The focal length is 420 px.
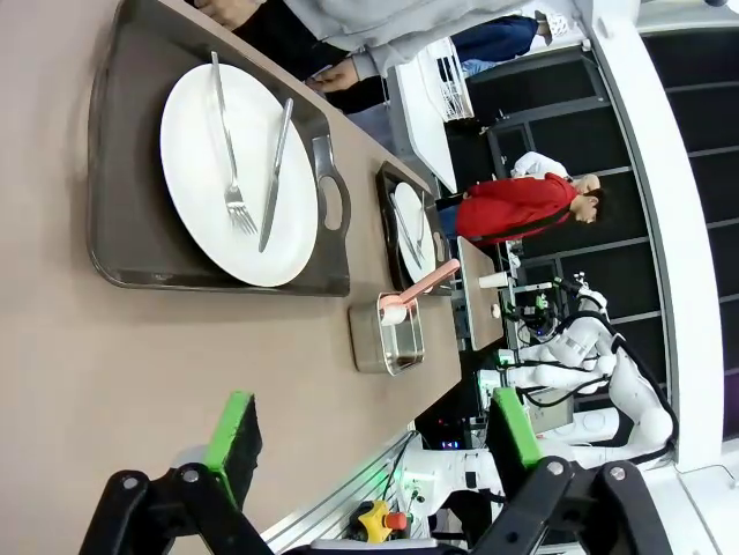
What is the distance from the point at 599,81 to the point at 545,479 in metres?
5.660

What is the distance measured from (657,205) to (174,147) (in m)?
4.817

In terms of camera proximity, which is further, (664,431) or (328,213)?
(664,431)

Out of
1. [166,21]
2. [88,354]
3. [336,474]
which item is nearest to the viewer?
[88,354]

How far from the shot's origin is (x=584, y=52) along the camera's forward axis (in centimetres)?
430.5

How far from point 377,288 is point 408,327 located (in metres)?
0.091

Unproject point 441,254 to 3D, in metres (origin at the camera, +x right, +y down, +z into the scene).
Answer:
(0.211, -0.083, 1.194)

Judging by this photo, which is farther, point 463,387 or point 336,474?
point 463,387

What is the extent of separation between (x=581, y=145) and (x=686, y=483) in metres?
4.053

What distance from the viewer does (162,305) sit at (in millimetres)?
329

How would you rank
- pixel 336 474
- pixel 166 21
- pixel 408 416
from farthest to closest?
1. pixel 408 416
2. pixel 336 474
3. pixel 166 21

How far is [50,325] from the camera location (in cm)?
23.0

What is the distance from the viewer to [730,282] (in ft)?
10.969

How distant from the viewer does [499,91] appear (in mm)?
4891

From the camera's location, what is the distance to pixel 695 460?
336.3cm

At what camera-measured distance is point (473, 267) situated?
2.351 m

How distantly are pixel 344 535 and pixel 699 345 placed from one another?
4.557 meters

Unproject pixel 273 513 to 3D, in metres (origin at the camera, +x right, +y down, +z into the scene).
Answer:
(-0.102, 0.245, 0.393)

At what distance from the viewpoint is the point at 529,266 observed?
480.7 centimetres

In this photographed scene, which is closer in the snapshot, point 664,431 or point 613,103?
point 664,431

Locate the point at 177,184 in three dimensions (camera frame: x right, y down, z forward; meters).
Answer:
(-0.167, -0.087, 0.334)

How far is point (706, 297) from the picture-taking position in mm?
3482

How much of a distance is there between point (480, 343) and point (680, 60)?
4.528 meters
